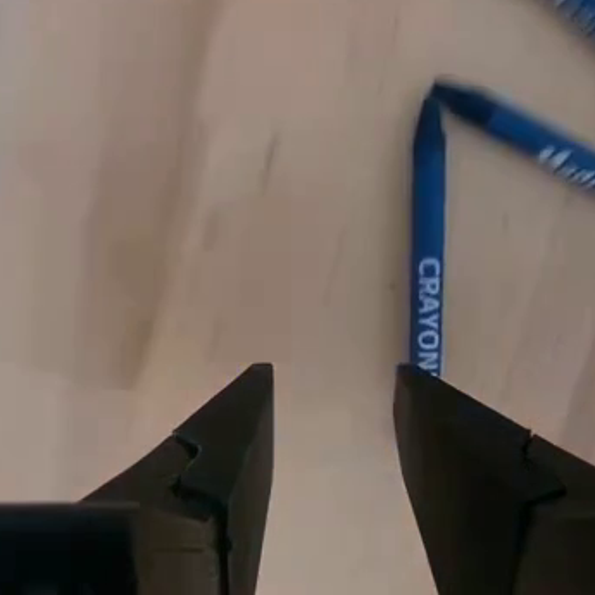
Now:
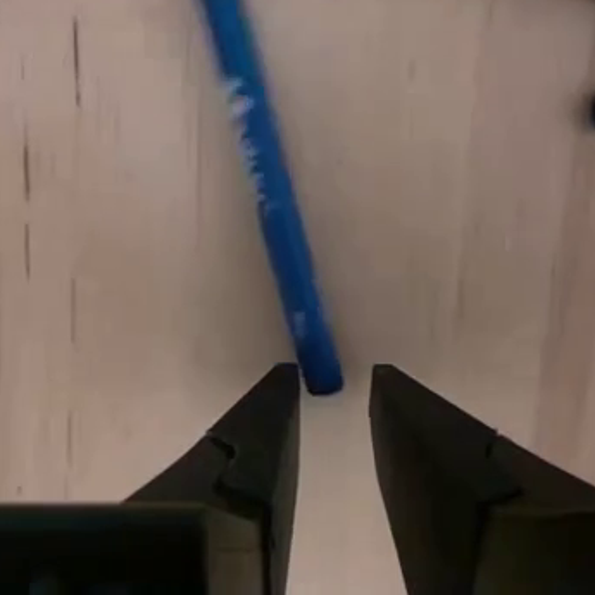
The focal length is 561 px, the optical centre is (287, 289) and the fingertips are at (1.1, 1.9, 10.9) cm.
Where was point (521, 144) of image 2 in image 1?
[570, 292]
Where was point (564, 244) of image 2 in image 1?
[589, 367]
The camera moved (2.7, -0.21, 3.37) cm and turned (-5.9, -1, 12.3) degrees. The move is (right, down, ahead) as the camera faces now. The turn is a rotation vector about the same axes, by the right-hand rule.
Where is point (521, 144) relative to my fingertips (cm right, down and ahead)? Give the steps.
Same point in image 1: (570, 292)
Lens distortion: small
Corrected for the turn = (570, 292) rotated by (5.9, 1, -12.3) degrees = (573, 171)
Shift in x = 573 - 521 = 52 px
Pixels from centre = 573 - 287 = 286 px
Depth = (focal length * move right - pixels from centre * move ahead) / shift = (561 * 2.7 - 286 * 3.37) / 52 = (1514.7 - 963.82) / 52 = 550.88 / 52 = 10.6 cm
Right of the camera = (x - centre x) * depth / focal length = (521 - 287) * 10.6 / 561 = 4.4 cm
Down from the camera = (y - centre y) * depth / focal length = (144 - 289) * 10.6 / 561 = -2.7 cm
Offset = (right, down, depth) - fingertips = (4.4, -2.7, 10.6) - (1.1, 1.9, 10.9) = (3.3, -4.6, -0.3) cm
Between the fingers? no
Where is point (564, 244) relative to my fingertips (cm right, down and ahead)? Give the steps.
Same point in image 1: (589, 367)
Lens distortion: small
Corrected for the turn = (589, 367) rotated by (5.9, 1, -12.3) degrees = (604, 242)
Shift in x = 604 - 564 = 40 px
Pixels from centre = 604 - 287 = 317 px
Depth = (focal length * move right - pixels from centre * move ahead) / shift = (561 * 2.7 - 317 * 3.37) / 40 = (1514.7 - 1068.29) / 40 = 446.41 / 40 = 11.2 cm
Right of the camera = (x - centre x) * depth / focal length = (564 - 287) * 11.2 / 561 = 5.5 cm
Down from the camera = (y - centre y) * depth / focal length = (244 - 289) * 11.2 / 561 = -0.9 cm
Offset = (right, down, depth) - fingertips = (5.5, -0.9, 11.2) - (1.1, 1.9, 10.9) = (4.4, -2.8, 0.3) cm
Between the fingers? no
